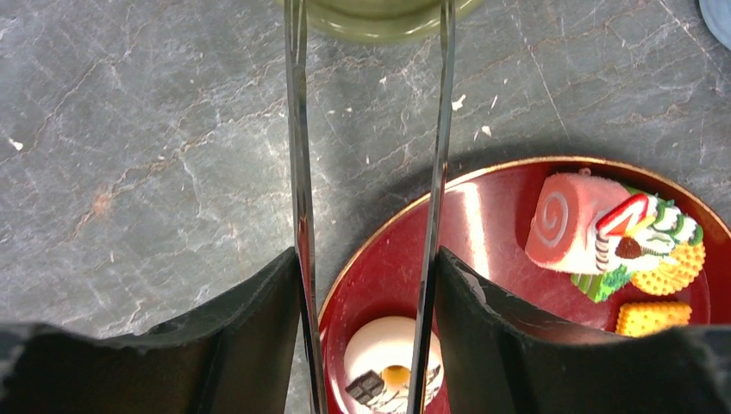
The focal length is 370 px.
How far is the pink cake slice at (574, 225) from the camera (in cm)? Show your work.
True size ≈ 5.6 cm
Opposite edges: (559, 271), (591, 176)
Size in the image = √((591 − 559)² + (271 − 176)²) = 100 px
Distance from the camera = focal length × true size ÷ size in the image = 370 × 5.6 ÷ 100 = 20.7 cm
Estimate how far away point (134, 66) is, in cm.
21.4
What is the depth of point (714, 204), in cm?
24.7
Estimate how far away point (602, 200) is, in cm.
19.5
